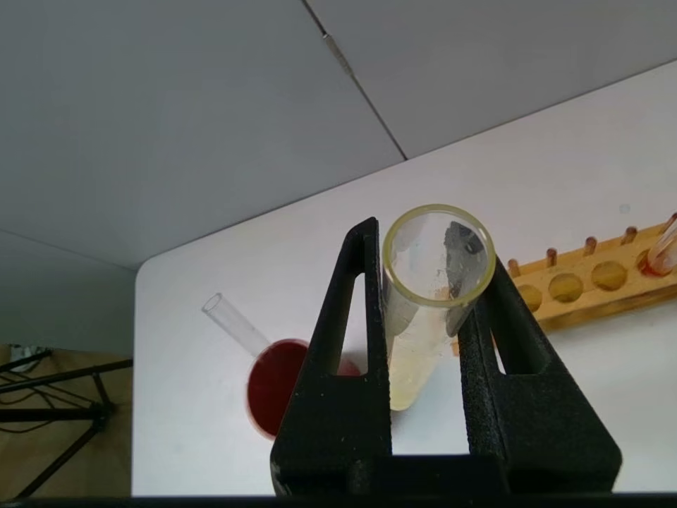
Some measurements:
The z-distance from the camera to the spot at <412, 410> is 425 mm.
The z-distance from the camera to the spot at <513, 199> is 444 mm.
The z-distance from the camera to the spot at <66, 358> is 1800 mm.
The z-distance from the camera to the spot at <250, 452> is 484 mm.
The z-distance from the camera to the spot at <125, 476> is 1501 mm.
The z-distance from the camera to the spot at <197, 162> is 462 mm.
